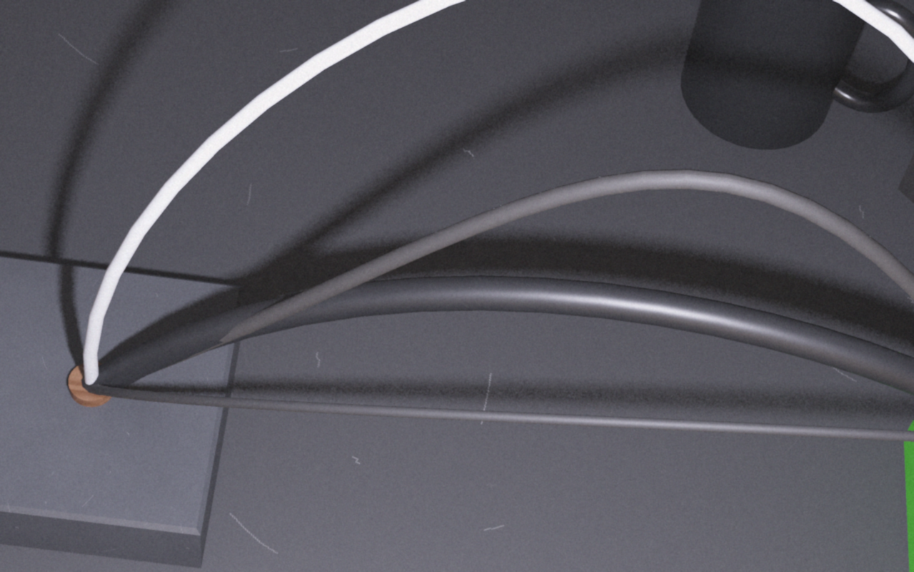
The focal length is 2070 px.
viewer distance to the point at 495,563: 87.8 cm
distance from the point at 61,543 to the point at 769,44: 39.0 cm
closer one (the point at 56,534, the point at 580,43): The point at 56,534
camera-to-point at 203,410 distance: 86.7 cm
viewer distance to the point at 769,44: 95.6 cm
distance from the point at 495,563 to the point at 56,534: 18.4 cm
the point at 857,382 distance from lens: 94.7 cm
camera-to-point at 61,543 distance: 85.4 cm
